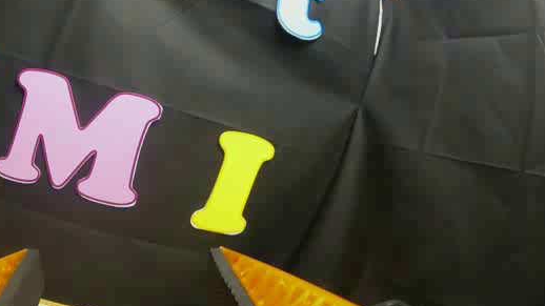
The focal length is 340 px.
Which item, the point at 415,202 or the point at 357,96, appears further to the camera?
the point at 357,96

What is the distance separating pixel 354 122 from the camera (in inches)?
41.38

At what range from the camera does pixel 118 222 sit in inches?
29.63

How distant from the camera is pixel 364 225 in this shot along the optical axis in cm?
97.0

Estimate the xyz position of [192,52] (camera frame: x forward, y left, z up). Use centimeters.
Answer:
(80.2, 18.9, 28.6)

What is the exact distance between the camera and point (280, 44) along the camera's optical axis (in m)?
0.915

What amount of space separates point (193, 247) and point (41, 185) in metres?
0.420

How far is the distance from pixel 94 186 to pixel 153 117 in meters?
0.237

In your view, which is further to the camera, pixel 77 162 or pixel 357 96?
pixel 357 96

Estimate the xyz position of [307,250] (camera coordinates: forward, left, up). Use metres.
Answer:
(1.008, -0.126, -0.330)

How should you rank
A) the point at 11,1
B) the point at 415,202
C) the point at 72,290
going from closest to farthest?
the point at 11,1, the point at 72,290, the point at 415,202

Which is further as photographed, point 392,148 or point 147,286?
point 392,148

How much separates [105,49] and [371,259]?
94.6 cm

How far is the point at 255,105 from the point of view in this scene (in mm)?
890

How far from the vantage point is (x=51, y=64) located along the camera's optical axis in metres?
0.649

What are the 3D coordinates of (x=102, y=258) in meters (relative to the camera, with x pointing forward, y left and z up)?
(0.741, 0.390, -0.311)

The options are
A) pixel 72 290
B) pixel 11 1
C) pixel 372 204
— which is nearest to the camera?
pixel 11 1

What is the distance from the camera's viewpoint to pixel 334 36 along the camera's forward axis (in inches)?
39.25

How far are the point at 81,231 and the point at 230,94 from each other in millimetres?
539

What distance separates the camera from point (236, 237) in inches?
35.37

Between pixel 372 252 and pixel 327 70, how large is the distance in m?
0.599

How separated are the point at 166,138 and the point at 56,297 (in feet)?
1.843

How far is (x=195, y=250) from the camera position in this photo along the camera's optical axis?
0.851 m
